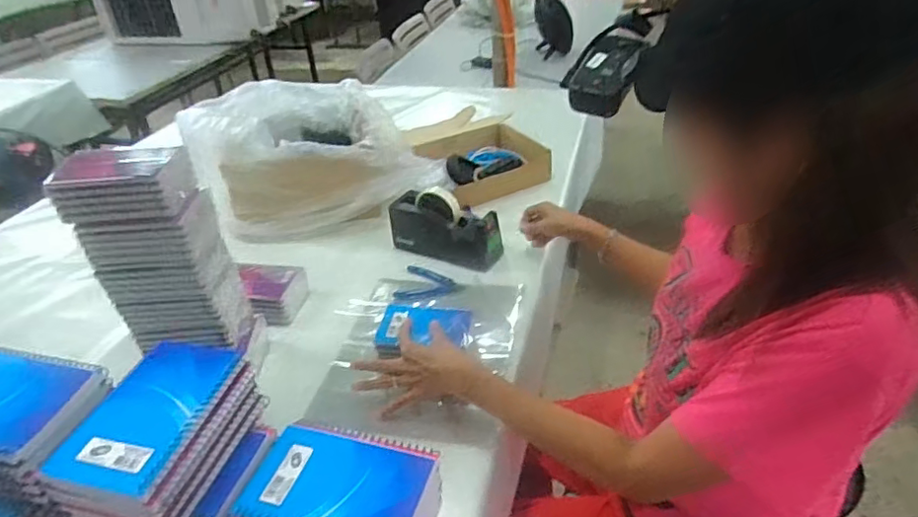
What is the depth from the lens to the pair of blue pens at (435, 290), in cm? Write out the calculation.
Edge pixels: (396, 291), (455, 291)
Actual size parallel to the image plane ≈ 10.3 cm
Size in the image = 455 - 396 = 59 px
Focal length ≈ 590 px
Distance from the camera = focal length · actual size / size in the image = 590 · 10.3 / 59 = 103.0 cm
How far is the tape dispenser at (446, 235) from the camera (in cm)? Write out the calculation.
Edge pixels: (388, 210), (502, 242)
Actual size parallel to the image plane ≈ 21.5 cm
Size in the image = √((502 - 388)² + (242 - 210)²) = 118 px
Distance from the camera = focal length · actual size / size in the image = 590 · 21.5 / 118 = 107.5 cm
